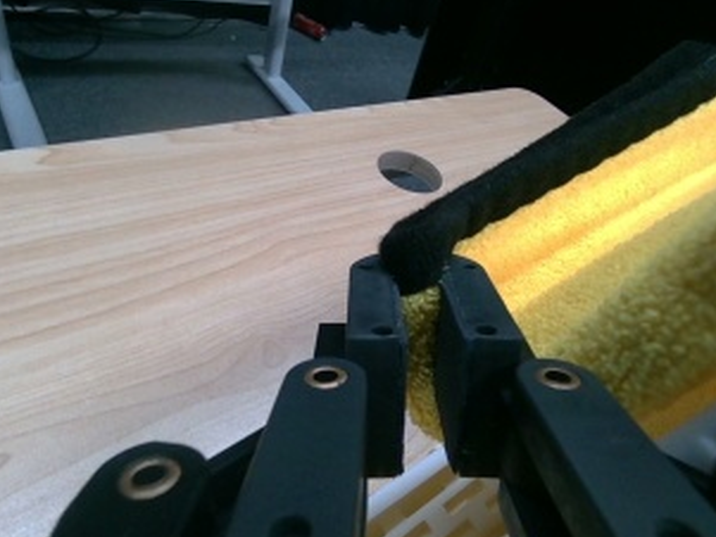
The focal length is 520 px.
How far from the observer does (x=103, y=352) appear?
0.709 feet

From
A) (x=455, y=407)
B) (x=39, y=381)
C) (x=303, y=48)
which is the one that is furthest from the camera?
(x=303, y=48)

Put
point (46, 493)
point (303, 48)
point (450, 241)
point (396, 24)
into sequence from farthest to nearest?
point (396, 24) → point (303, 48) → point (46, 493) → point (450, 241)

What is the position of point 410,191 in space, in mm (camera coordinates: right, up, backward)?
(37, 54, -361)

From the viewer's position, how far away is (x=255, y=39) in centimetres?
187.7

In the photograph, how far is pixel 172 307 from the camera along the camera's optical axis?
9.49 inches

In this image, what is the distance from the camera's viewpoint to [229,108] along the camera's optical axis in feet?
4.99

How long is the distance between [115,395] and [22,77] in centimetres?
150.4

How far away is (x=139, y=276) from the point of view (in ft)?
0.81

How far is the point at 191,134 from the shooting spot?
336 millimetres

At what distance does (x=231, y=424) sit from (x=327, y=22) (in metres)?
2.23

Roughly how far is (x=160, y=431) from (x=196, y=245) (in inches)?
4.08

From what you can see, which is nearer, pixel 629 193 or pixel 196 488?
pixel 196 488

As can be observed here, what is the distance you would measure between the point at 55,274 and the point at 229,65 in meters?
1.64

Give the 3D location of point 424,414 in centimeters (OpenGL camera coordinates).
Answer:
(1.3, -2.8, -9.7)

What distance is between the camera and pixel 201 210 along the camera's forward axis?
291 millimetres

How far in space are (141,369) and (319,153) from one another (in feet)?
0.66

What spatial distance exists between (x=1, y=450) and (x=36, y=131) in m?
1.23

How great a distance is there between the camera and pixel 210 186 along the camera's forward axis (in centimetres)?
30.7

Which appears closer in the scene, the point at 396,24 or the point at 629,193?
the point at 629,193

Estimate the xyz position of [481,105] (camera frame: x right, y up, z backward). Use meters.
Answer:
(0.118, 0.156, -0.491)

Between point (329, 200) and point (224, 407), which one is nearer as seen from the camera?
point (224, 407)

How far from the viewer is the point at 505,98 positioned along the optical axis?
1.702 ft
